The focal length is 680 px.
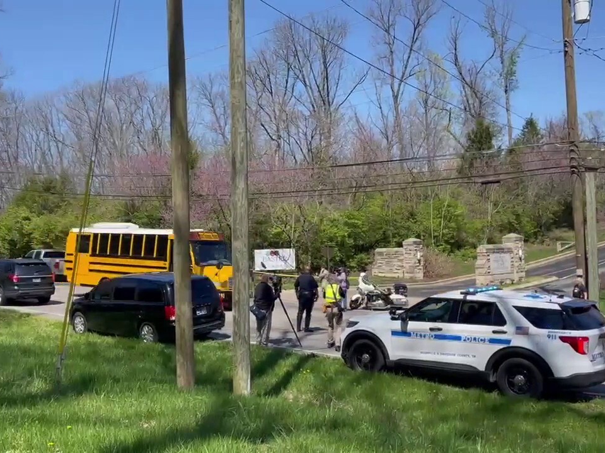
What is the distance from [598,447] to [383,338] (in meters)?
5.47

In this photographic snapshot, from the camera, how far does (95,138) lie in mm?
7137

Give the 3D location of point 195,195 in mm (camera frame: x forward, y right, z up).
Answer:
(43209, -6751, 1932)

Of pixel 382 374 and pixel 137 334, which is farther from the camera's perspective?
pixel 137 334

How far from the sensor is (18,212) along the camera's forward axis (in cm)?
5105

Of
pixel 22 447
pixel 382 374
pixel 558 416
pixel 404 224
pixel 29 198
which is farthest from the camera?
pixel 29 198

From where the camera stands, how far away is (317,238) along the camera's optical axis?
41.1 m

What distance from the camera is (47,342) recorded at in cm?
1306

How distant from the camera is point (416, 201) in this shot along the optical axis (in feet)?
154

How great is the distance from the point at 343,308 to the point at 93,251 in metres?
14.4

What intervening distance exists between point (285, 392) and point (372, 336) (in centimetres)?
269

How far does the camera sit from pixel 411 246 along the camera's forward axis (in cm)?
3794

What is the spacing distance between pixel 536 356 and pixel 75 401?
6.97 meters

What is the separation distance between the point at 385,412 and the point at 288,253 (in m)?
24.2

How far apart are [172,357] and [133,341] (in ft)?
6.72

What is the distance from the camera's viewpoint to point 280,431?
5577mm

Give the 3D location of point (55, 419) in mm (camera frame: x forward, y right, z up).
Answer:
(5595, -2024, -1584)

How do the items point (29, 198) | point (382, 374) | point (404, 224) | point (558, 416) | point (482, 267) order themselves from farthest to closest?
1. point (29, 198)
2. point (404, 224)
3. point (482, 267)
4. point (382, 374)
5. point (558, 416)

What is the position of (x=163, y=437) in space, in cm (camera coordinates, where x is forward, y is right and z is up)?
(511, -104, -158)

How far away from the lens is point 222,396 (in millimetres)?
7557

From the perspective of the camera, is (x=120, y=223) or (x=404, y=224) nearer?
(x=120, y=223)

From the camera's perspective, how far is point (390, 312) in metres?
12.4

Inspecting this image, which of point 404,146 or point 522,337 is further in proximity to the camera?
point 404,146
